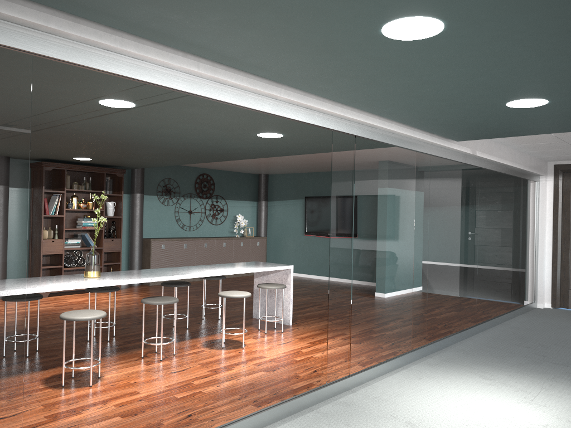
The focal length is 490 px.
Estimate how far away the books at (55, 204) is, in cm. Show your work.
Edge pixels: (56, 194), (52, 215)
Actual span ≈ 32.1 cm
Span in pixels = √((56 - 52)² + (215 - 194)²) = 21 px
Distance = focal length × actual span / span in pixels = 490 × 32.1 / 21 = 749.0 cm
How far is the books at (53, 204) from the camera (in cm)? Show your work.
Edge pixels: (56, 194), (51, 215)
Actual span ≈ 32.4 cm
Span in pixels = √((56 - 51)² + (215 - 194)²) = 22 px
Distance = focal length × actual span / span in pixels = 490 × 32.4 / 22 = 721.6 cm
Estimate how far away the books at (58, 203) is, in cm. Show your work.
Edge pixels: (60, 194), (56, 215)
Actual span ≈ 32.6 cm
Span in pixels = √((60 - 56)² + (215 - 194)²) = 21 px
Distance = focal length × actual span / span in pixels = 490 × 32.6 / 21 = 760.7 cm
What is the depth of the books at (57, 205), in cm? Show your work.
Edge pixels: (60, 194), (55, 215)
Actual span ≈ 32.7 cm
Span in pixels = √((60 - 55)² + (215 - 194)²) = 22 px
Distance = focal length × actual span / span in pixels = 490 × 32.7 / 22 = 728.3 cm
